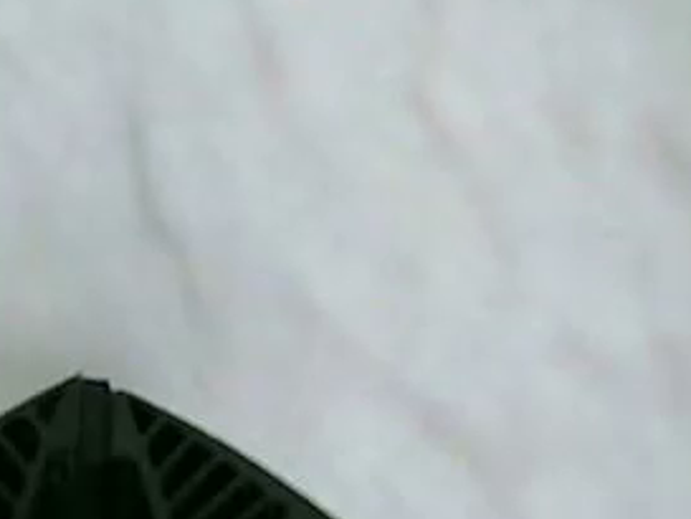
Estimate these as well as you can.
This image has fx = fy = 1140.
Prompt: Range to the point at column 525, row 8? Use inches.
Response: 4.8

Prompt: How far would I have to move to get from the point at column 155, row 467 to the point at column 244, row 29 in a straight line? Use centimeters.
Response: 4.6

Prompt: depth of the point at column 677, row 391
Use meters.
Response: 0.128

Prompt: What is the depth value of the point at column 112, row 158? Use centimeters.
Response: 11.9

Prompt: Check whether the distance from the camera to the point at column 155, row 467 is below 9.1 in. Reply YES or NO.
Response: YES

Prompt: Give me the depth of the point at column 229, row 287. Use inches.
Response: 4.8

